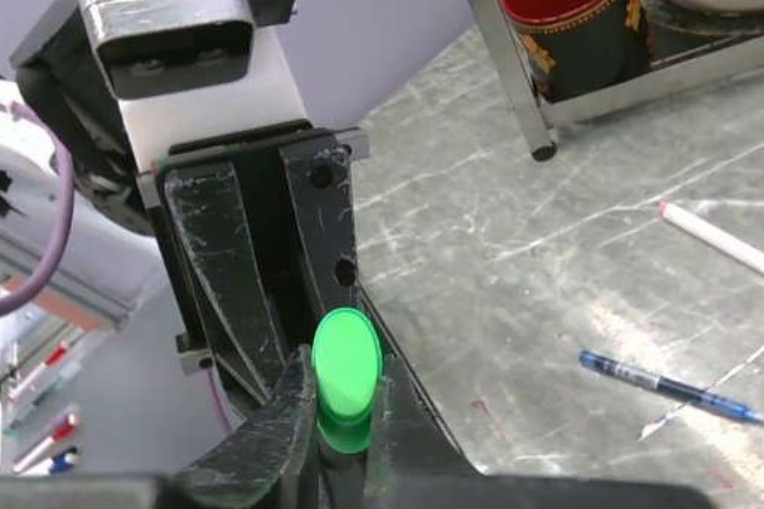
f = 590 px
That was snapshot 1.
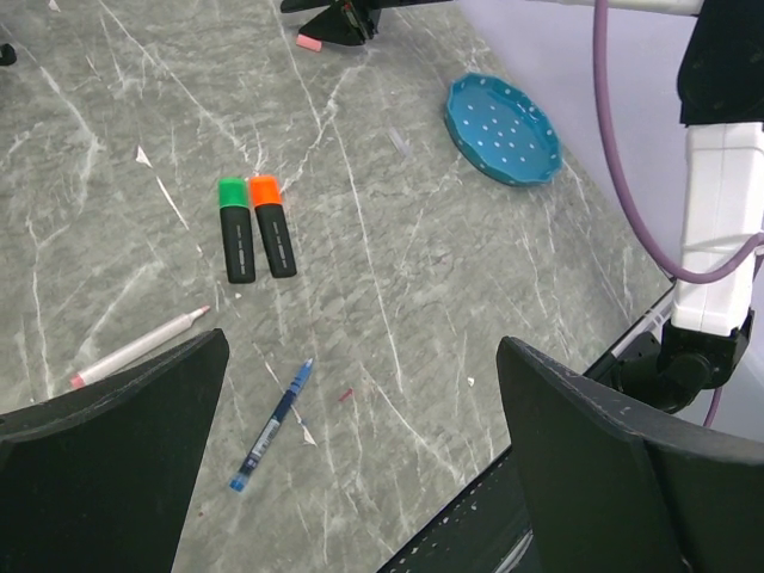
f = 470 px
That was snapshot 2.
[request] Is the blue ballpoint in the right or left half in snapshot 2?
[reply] Left
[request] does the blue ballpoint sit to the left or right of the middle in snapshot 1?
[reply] Right
